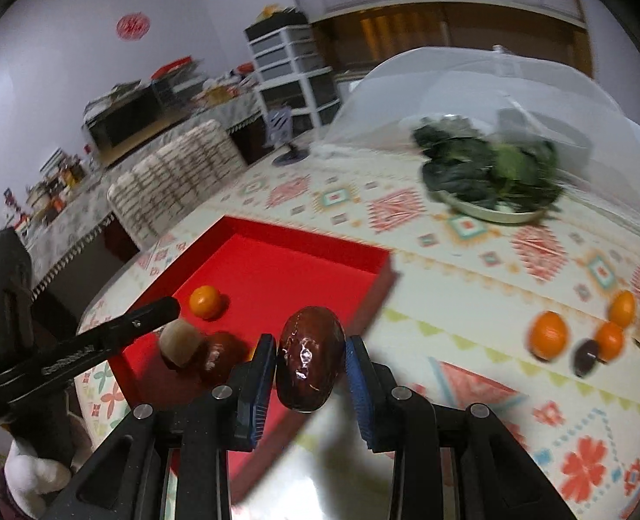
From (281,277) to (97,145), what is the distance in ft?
4.078

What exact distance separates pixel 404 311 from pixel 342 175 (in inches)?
10.72

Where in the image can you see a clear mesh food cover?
(464, 86)

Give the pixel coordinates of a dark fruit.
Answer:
(586, 357)

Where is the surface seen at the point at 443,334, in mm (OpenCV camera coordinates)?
(96, 56, 185)

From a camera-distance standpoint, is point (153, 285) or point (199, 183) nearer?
point (153, 285)

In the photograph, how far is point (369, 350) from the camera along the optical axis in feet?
0.632

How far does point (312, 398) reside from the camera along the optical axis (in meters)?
0.099

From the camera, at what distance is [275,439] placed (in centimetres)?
13.6

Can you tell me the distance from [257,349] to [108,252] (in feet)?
5.587

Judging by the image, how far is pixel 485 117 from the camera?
0.383 m

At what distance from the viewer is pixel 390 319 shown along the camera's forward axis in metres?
0.207

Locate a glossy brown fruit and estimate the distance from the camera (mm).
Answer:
(310,357), 103 mm

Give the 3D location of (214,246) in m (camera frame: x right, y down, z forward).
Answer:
(-0.139, -0.018, 0.332)

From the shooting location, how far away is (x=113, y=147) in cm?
88.6

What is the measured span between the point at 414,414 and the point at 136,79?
6.584 ft

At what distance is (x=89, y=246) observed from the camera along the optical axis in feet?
3.715

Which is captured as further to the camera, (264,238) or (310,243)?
(264,238)

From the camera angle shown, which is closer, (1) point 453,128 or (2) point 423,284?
(2) point 423,284

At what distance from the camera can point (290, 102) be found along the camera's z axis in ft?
4.346
